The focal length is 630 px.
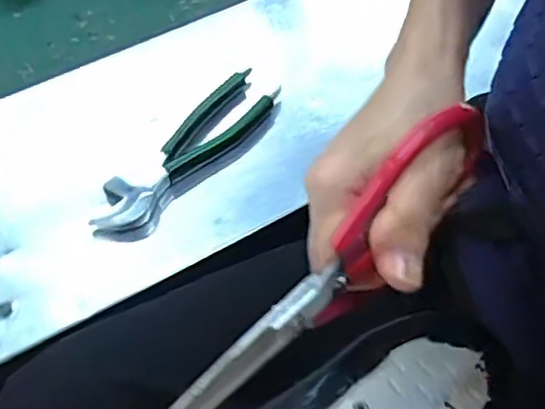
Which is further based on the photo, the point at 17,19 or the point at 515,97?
the point at 17,19

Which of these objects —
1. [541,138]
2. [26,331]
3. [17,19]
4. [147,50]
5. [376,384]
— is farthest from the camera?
[17,19]

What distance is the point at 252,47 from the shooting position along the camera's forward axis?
0.627m

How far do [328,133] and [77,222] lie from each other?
22.0cm

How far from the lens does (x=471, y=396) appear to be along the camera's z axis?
308 mm

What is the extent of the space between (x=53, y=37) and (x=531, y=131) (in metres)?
0.518

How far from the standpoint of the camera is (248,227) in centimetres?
49.0

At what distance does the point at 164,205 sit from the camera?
492mm

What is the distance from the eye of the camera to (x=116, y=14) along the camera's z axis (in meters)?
0.667

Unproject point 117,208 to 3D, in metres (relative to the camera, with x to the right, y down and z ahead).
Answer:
(-0.120, 0.003, 0.488)

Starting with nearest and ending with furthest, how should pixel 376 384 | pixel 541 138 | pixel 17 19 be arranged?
pixel 541 138 < pixel 376 384 < pixel 17 19

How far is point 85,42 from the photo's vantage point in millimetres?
640

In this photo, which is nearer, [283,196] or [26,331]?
[26,331]

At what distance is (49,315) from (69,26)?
33.4 centimetres

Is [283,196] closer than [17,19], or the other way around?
[283,196]

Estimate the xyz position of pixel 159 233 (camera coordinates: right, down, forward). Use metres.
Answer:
(-0.086, 0.022, 0.482)

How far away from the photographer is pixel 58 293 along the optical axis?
1.492 ft

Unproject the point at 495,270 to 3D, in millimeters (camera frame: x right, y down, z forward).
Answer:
(142, 42, 400)

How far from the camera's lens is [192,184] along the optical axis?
19.87 inches

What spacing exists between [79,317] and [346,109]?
28.3 cm

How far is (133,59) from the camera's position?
1.935 ft

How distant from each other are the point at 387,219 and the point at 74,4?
0.529 m

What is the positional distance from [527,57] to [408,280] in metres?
0.101
